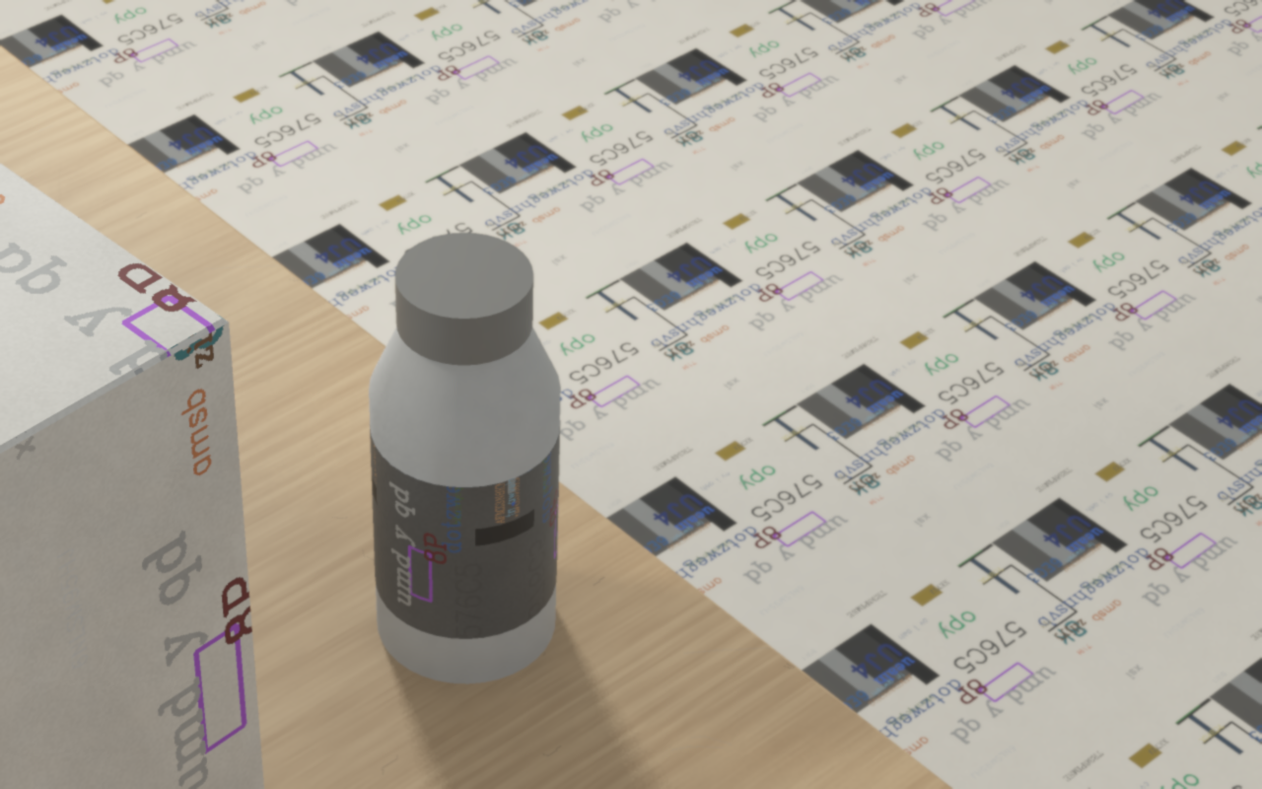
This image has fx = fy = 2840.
- distance from the bottle at [464, 465] to the point at [9, 180]: 159 mm.
- the bottle at [464, 465] range from camera: 621 mm.
- viewer distance to the point at [412, 518]: 635 mm.
